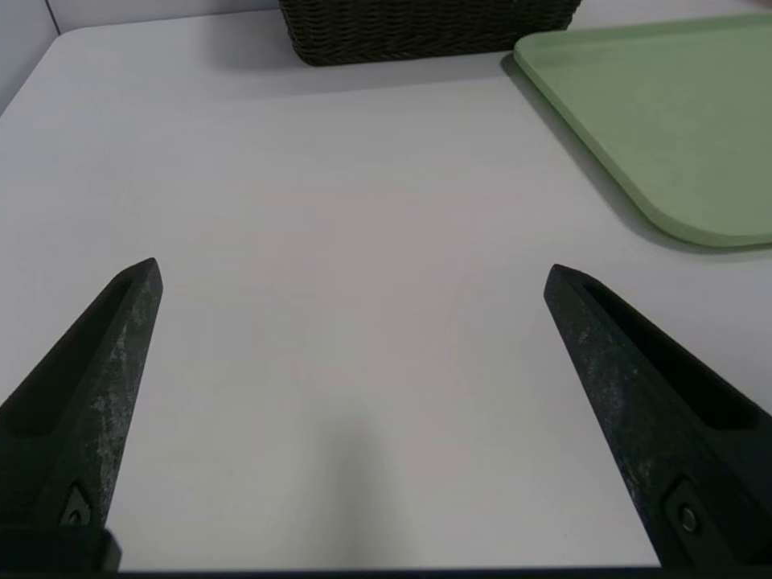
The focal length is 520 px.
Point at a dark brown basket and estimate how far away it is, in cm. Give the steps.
Pixel: (346, 30)
Endpoints: (289, 32), (532, 32)
Span in the image = 532 − 289 = 243 px
Real span ≈ 20.5 cm
Depth = focal length × real span ÷ span in the image = 520 × 20.5 ÷ 243 = 43.9 cm
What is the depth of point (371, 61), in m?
0.44
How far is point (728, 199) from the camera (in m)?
0.29
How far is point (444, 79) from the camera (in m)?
0.42
